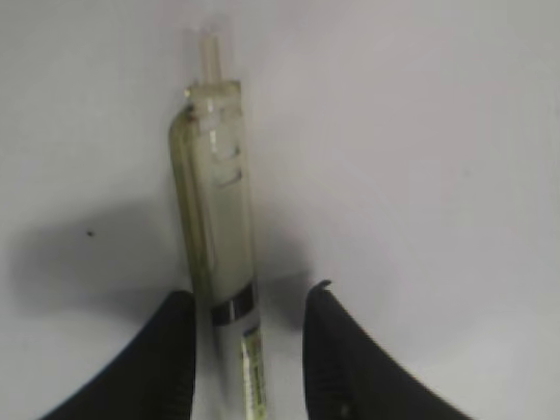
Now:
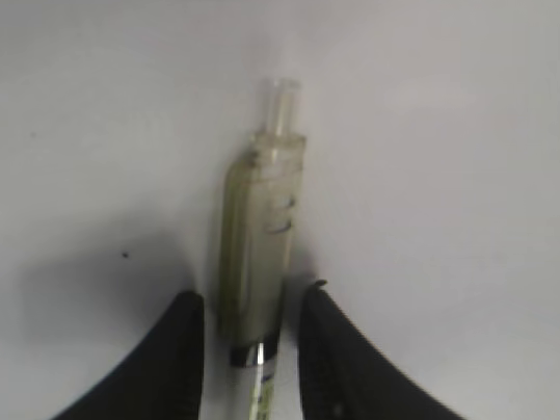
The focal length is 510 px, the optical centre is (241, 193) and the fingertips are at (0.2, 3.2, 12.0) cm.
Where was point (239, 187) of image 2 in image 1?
[182, 144]
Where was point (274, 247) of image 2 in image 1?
[230, 202]
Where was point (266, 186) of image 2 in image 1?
[208, 138]
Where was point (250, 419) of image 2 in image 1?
[244, 374]
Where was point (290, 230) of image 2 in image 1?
[242, 181]
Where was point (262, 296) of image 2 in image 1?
[228, 252]
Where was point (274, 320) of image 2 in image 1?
[247, 277]
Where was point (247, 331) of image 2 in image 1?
[220, 287]
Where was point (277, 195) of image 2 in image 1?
[221, 146]
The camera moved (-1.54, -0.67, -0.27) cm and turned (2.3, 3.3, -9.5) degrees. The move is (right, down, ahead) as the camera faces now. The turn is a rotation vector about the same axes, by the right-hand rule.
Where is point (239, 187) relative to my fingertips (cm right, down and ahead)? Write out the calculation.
Match in image 1: (182, 144)
Lens distortion: small
Corrected for the turn = (182, 144) rotated by (-2.3, -3.3, 9.5) degrees = (160, 153)
Shift in x = 160 − 239 = -79 px
Pixels from centre = 160 − 241 = -81 px
Depth = (focal length × move right − pixels from centre × move ahead) ÷ shift = (510 × (-1.54) − (-81) × (-0.27)) ÷ (-79) = (-785.4 − 21.87) ÷ (-79) = -807.27 ÷ (-79) = 10.2 cm
Right of the camera = (x − centre x) × depth ÷ focal length = (239 − 241) × 10.2 ÷ 510 = 0.0 cm
Down from the camera = (y − centre y) × depth ÷ focal length = (187 − 193) × 10.2 ÷ 510 = -0.1 cm
Offset = (right, down, depth) − fingertips = (0.0, -0.1, 10.2) − (0.2, 3.2, 12.0) = (-0.2, -3.3, -1.8) cm
Between the fingers? no
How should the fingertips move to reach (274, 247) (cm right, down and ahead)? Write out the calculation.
Match in image 1: (230, 202)
Lens distortion: small
Corrected for the turn = (230, 202) rotated by (-2.3, -3.3, 9.5) degrees = (198, 218)
Shift in x = 198 − 274 = -76 px
Pixels from centre = 198 − 241 = -43 px
Depth = (focal length × move right − pixels from centre × move ahead) ÷ shift = (510 × (-1.54) − (-43) × (-0.27)) ÷ (-76) = (-785.4 − 11.61) ÷ (-76) = -797.01 ÷ (-76) = 10.5 cm
Right of the camera = (x − centre x) × depth ÷ focal length = (274 − 241) × 10.5 ÷ 510 = 0.7 cm
Down from the camera = (y − centre y) × depth ÷ focal length = (247 − 193) × 10.5 ÷ 510 = 1.1 cm
Offset = (right, down, depth) − fingertips = (0.7, 1.1, 10.5) − (0.2, 3.2, 12.0) = (0.5, -2.1, -1.5) cm
Between the fingers? no
